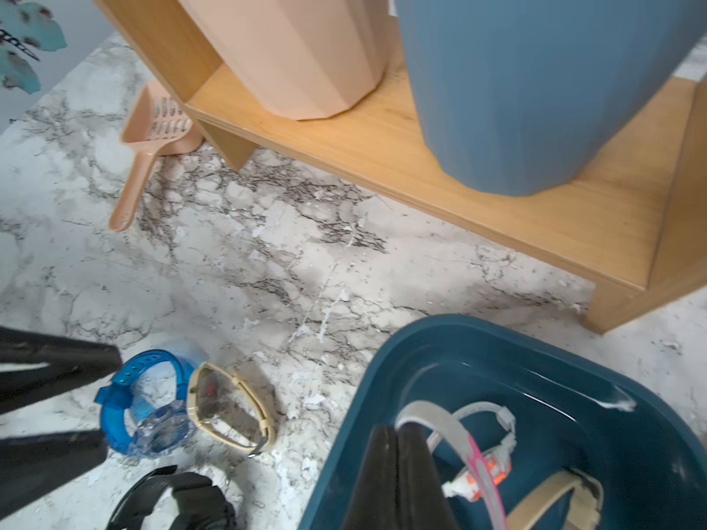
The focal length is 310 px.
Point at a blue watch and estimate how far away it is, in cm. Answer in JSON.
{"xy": [166, 427], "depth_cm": 20.3}
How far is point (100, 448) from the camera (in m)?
0.108
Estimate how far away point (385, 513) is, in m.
0.063
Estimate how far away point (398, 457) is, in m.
0.080
